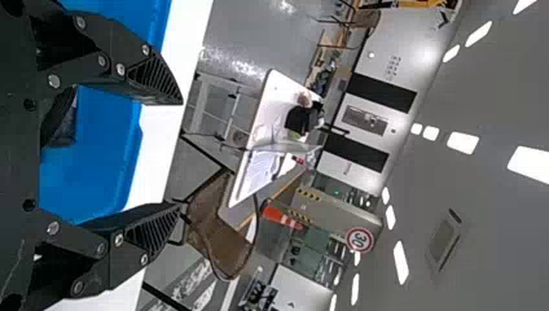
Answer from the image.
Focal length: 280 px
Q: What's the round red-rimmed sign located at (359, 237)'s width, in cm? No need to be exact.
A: 47
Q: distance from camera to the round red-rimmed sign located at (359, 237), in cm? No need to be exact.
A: 495
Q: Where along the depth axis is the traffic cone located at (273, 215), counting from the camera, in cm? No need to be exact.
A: 498
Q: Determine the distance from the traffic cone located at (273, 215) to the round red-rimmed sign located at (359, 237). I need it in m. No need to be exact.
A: 1.56
